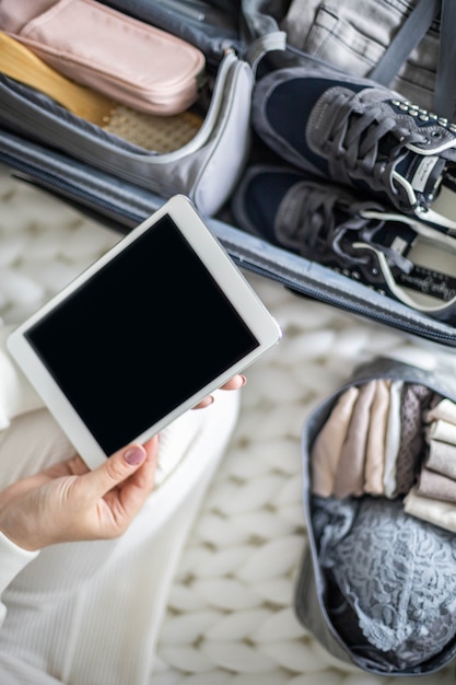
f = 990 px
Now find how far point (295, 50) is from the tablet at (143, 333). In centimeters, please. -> 36.8 centimetres
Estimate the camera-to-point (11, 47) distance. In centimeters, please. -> 93.0 centimetres
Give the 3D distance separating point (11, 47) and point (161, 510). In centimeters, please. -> 45.3 centimetres
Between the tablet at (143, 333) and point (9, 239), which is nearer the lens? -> the tablet at (143, 333)
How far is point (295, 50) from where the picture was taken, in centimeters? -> 99.1 centimetres
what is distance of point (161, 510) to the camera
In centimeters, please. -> 89.5 centimetres
